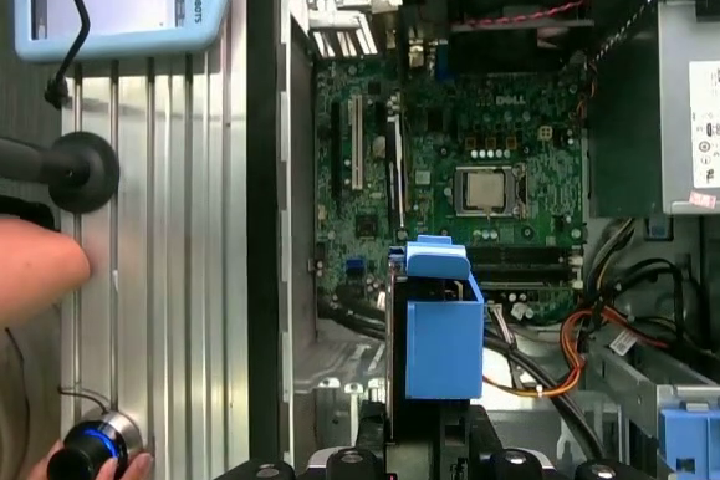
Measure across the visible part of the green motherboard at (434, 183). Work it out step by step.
Actual size ≈ 24.2 cm
Edges: (317, 182), (582, 186)
Size in pixels = sqrt((582 - 317)^2 + (186 - 182)^2) = 265 px
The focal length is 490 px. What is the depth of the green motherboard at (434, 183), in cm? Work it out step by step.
Distance from the camera = focal length * actual size / size in pixels = 490 * 24.2 / 265 = 44.7 cm
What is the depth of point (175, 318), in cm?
48.9
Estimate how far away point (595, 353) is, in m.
0.40
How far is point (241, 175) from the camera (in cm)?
48.5
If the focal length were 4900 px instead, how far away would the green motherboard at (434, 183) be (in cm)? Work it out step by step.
Distance from the camera = focal length * actual size / size in pixels = 4900 * 24.2 / 265 = 447.5 cm
